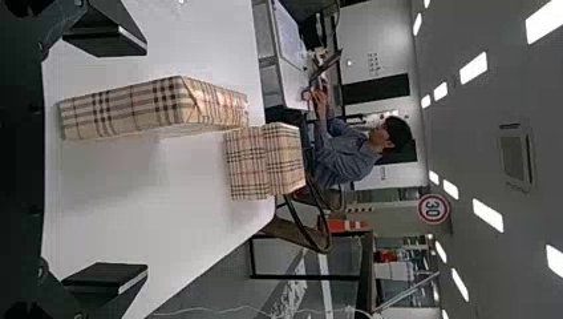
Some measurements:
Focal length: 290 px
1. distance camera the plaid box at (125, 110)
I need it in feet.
around 0.7 ft
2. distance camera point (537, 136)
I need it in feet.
around 10.2 ft
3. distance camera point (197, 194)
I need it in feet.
around 1.2 ft
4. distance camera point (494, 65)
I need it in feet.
around 13.0 ft
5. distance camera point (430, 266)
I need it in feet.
around 32.4 ft
